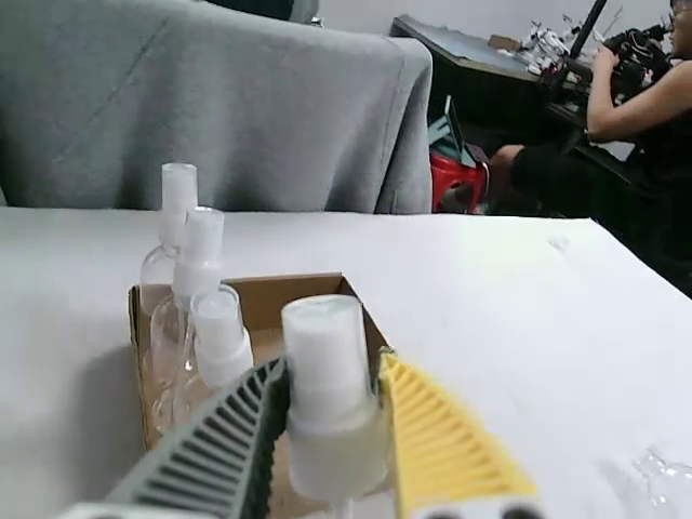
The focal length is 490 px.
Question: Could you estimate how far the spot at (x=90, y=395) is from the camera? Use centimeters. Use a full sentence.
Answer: From the lens, the spot at (x=90, y=395) is about 30.2 cm away.

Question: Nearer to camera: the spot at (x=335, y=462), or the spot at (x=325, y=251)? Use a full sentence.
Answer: Of the spot at (x=325, y=251) and the spot at (x=335, y=462), the one nearer the lens is the spot at (x=335, y=462).

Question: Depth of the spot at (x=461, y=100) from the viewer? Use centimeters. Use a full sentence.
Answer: The camera is separated from the spot at (x=461, y=100) by 159.7 cm.

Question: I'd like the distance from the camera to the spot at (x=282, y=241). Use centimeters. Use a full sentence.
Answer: In this image, the depth of the spot at (x=282, y=241) is roughly 48.1 cm.

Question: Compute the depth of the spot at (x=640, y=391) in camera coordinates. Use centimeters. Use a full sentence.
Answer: As far as I can tell, the spot at (x=640, y=391) is 42.6 cm from the camera.

